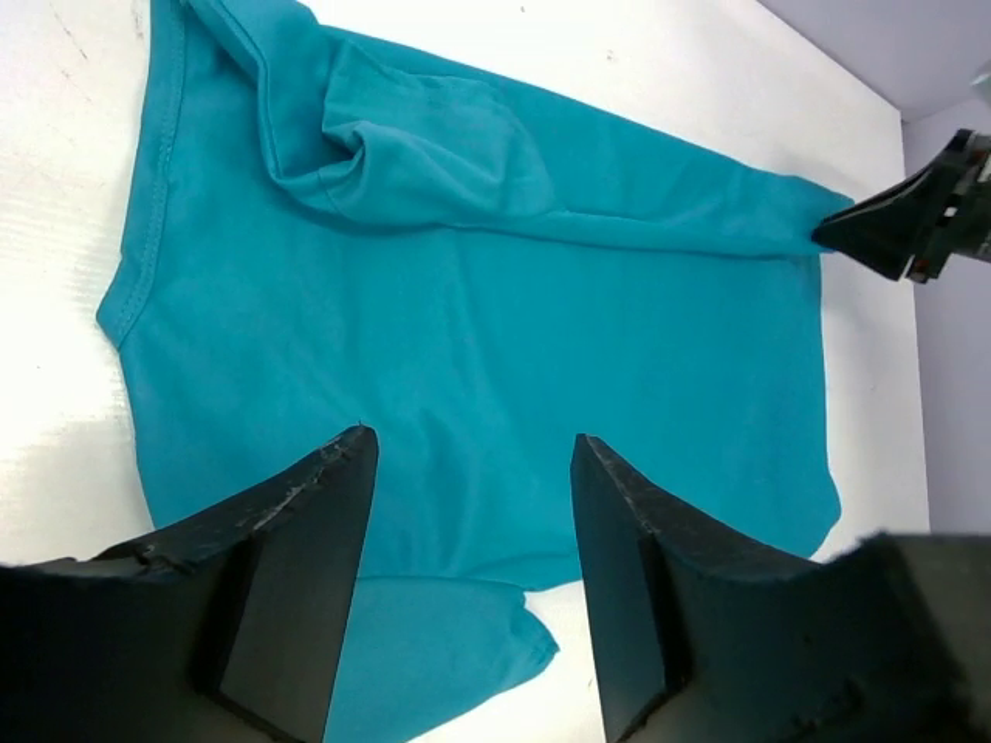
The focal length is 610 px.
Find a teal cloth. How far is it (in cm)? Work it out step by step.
Position in the image: (411, 243)
Edges: (463, 709), (476, 70)
Span in the image = √((476 − 463)² + (709 − 70)²) = 639 px
True span ≈ 36.4 cm
Distance from the camera = focal length × true span ÷ span in the image = 610 × 36.4 ÷ 639 = 34.7 cm
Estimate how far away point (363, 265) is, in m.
0.316
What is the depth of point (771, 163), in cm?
57.3
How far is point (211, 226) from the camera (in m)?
0.274
